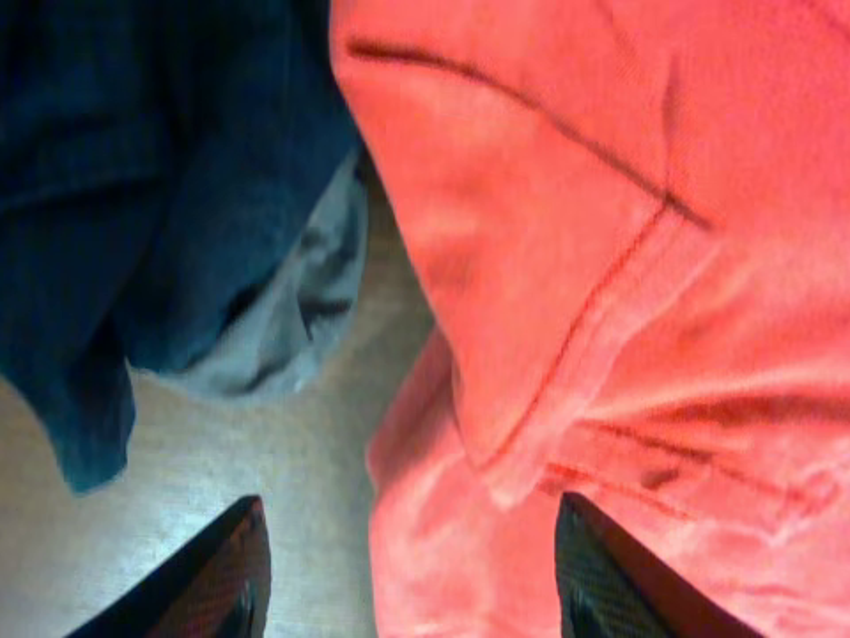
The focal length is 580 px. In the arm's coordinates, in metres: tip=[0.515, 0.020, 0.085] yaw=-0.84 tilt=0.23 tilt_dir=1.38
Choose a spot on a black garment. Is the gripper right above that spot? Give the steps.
Black garment: at (101, 142)
Where the gripper would land: (451, 360)
Error right in the image ≈ -0.064 m
Error up in the image ≈ 0.061 m
Image right, in the arm's axes = (cos(yaw), sin(yaw)) = (cos(-0.84), sin(-0.84)) = (0.667, -0.745)
Image up, in the arm's axes = (-sin(yaw), cos(yaw)) = (0.745, 0.667)
Move = error right × image right + error up × image up = -0.064 × (0.667, -0.745) + 0.061 × (0.745, 0.667) = (0.003, 0.088) m
Goal = tip + move = (0.515, 0.020) + (0.003, 0.088) = (0.518, 0.108) m
Length of the move = √(0.003² + 0.088²) = 0.088 m
Lined up (within 0.02 m)? 0.088 ≥ 0.02, so no
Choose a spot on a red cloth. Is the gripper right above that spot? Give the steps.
Red cloth: at (680, 171)
Where the gripper would land: (451, 360)
Error right in the image ≈ 0.056 m
Error up in the image ≈ 0.056 m
Image right, in the arm's axes = (cos(yaw), sin(yaw)) = (cos(-0.84), sin(-0.84)) = (0.667, -0.745)
Image up, in the arm's axes = (-sin(yaw), cos(yaw)) = (0.745, 0.667)
Move = error right × image right + error up × image up = 0.056 × (0.667, -0.745) + 0.056 × (0.745, 0.667) = (0.079, -0.004) m
Goal = tip + move = (0.515, 0.020) + (0.079, -0.004) = (0.594, 0.016) m
Length of the move = √(0.079² + (-0.004)²) = 0.079 m
Lined up (within 0.02 m)? 0.079 ≥ 0.02, so no
